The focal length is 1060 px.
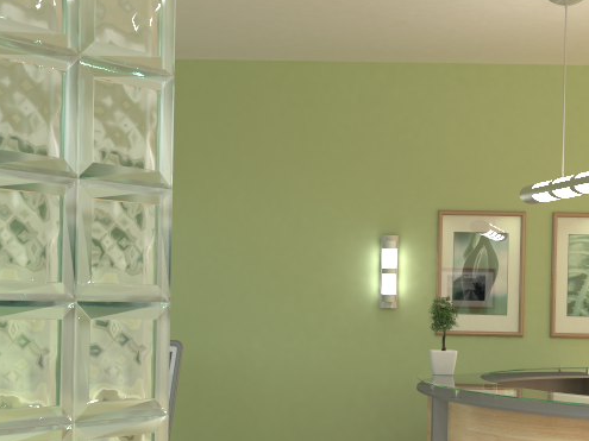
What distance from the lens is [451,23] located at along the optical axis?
7293 millimetres

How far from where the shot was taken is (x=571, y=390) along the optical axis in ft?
25.9

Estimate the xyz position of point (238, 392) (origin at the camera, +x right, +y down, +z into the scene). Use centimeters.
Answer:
(-45, 138, 841)

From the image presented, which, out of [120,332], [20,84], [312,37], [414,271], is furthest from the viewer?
[414,271]

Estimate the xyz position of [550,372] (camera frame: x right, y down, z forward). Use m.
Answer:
(1.94, 1.15, 7.89)

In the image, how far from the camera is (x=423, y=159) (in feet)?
27.7

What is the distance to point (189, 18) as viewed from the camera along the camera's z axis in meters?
7.37

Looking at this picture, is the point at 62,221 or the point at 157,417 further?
the point at 157,417

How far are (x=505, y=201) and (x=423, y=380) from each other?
8.78 feet

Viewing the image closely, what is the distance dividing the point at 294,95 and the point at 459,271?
6.33ft

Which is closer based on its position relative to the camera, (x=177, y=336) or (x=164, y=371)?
(x=164, y=371)

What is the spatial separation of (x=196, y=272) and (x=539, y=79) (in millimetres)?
3136

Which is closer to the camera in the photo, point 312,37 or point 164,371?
point 164,371

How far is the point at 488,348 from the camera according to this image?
8312mm

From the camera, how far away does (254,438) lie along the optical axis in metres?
8.37

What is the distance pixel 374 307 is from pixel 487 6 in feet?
8.63

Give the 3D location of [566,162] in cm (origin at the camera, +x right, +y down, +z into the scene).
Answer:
(217, -46, 838)

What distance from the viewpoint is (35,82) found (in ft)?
5.58

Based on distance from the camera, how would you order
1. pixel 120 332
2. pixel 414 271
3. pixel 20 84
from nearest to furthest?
pixel 20 84
pixel 120 332
pixel 414 271

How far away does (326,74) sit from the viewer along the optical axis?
8551mm

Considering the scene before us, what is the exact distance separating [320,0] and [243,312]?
2725 millimetres

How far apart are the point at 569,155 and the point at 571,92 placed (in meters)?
0.50

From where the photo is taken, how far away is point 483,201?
840 centimetres
